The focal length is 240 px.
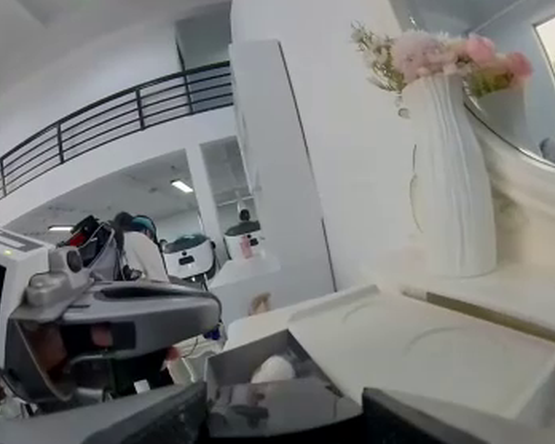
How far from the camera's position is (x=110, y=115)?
337.5cm

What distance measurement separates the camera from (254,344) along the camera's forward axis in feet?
0.86

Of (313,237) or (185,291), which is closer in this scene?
(185,291)

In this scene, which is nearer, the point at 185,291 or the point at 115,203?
the point at 185,291

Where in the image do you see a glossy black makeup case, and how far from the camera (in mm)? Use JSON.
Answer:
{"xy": [268, 443], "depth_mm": 65}

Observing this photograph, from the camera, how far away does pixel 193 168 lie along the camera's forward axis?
3411 mm

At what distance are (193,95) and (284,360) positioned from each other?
13.659ft

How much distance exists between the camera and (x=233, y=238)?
245.1 centimetres

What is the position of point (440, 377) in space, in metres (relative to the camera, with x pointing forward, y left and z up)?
(0.120, -0.112, -0.100)

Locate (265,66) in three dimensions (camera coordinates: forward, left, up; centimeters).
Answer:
(113.0, 6.2, 76.5)

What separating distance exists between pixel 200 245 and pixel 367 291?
2502 millimetres

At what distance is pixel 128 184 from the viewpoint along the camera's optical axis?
12.469 ft

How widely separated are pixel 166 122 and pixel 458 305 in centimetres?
405.0

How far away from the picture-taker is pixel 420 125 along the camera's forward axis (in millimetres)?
266

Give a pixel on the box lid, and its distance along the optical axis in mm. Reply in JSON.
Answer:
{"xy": [452, 347], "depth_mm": 146}

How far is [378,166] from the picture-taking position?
53.8 centimetres

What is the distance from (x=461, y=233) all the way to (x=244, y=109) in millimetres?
1099

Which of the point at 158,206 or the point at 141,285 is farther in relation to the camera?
the point at 158,206

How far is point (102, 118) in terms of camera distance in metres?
3.36
